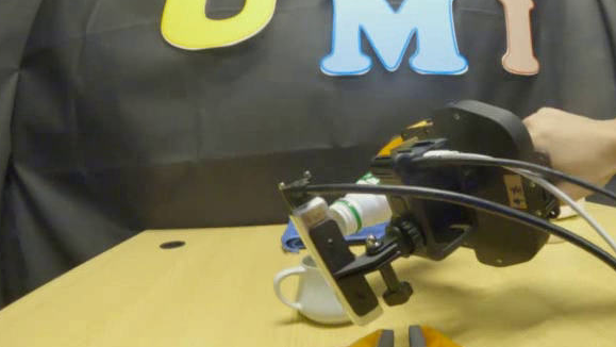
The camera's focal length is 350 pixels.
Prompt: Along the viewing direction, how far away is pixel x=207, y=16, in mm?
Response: ~813 mm

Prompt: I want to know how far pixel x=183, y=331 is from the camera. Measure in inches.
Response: ~13.6 in

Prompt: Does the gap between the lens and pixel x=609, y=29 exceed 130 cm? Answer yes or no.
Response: no

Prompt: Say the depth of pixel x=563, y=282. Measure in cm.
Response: ~32.6 cm

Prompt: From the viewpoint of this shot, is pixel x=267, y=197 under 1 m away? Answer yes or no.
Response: yes

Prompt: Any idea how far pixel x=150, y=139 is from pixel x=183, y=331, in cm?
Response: ~64.0 cm

